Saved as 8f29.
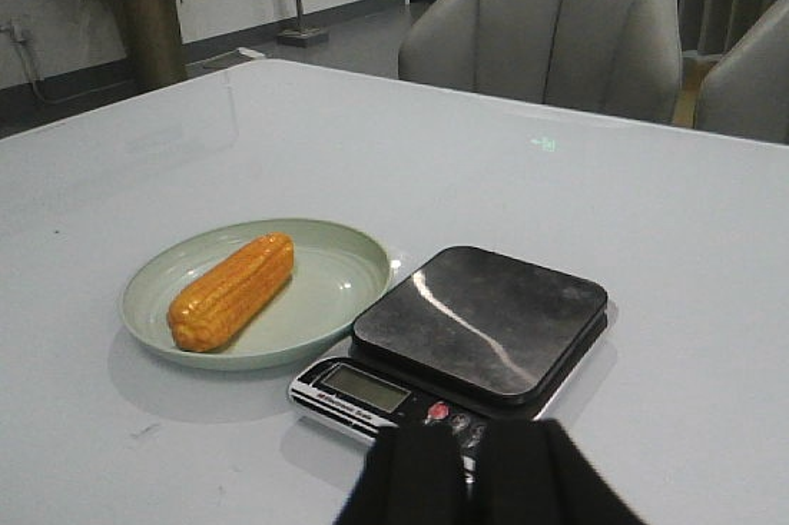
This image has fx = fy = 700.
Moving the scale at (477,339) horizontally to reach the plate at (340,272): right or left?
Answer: left
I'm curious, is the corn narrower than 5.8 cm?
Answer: yep
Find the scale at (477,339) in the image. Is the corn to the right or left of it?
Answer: left
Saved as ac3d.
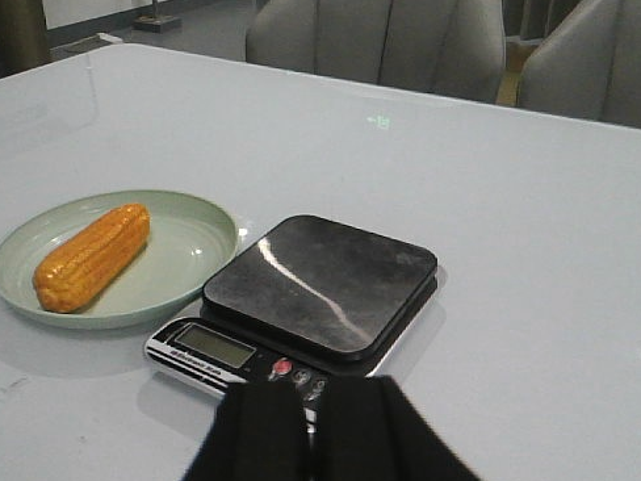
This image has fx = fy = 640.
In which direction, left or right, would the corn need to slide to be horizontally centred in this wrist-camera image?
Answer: right
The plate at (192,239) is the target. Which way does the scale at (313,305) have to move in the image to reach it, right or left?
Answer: left
